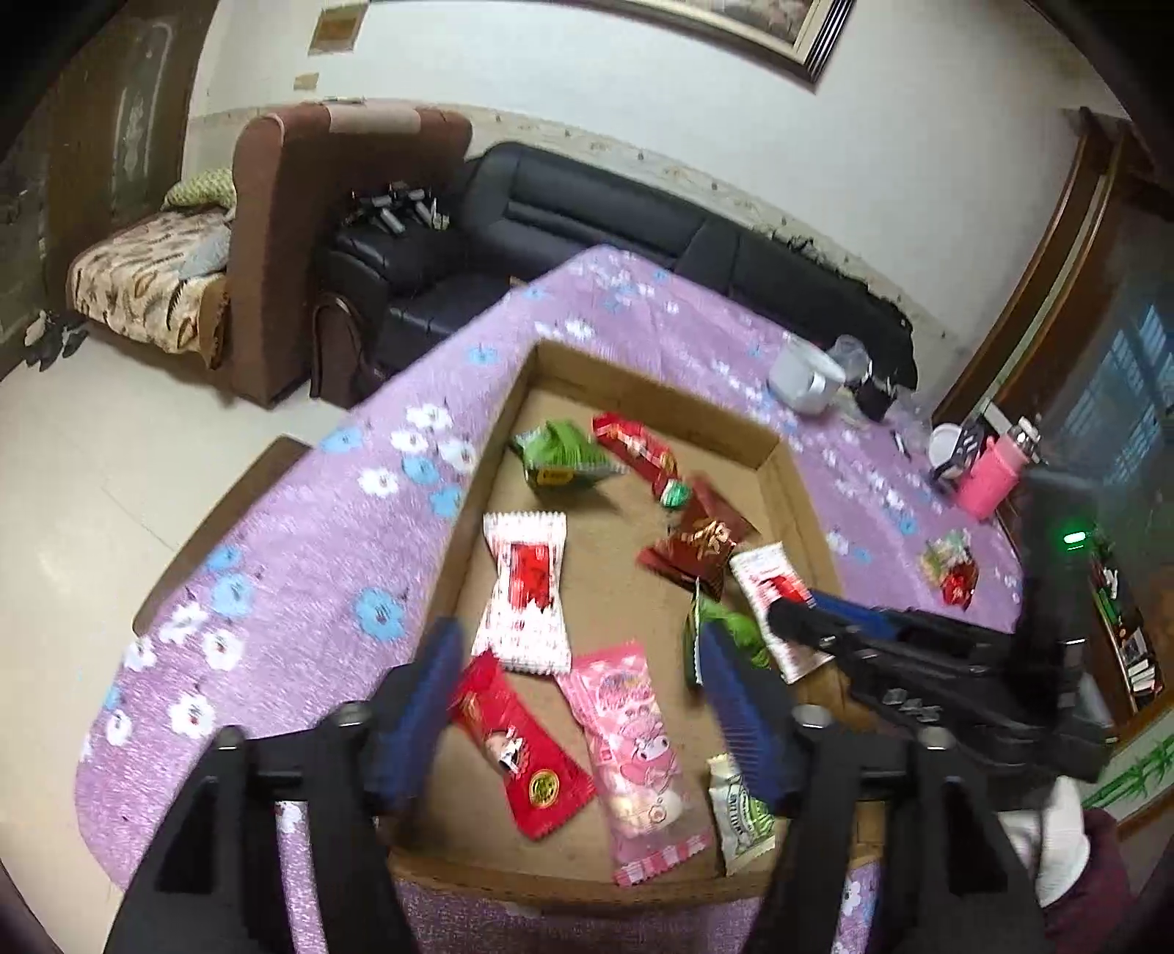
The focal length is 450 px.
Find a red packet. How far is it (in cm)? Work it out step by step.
Location: (695, 555)
Endpoints: (675, 582), (731, 505)
Apparent span = √((731 − 675)² + (582 − 505)²) = 95 px
Physical span ≈ 5.0 cm
Depth = focal length × physical span / apparent span = 450 × 5.0 / 95 = 23.7 cm
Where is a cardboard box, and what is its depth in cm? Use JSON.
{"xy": [462, 842], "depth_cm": 12.0}
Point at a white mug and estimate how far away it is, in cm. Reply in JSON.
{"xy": [805, 379], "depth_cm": 43.3}
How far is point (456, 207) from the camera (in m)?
1.279
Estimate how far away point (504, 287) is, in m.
1.301
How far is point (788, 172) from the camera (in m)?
1.208
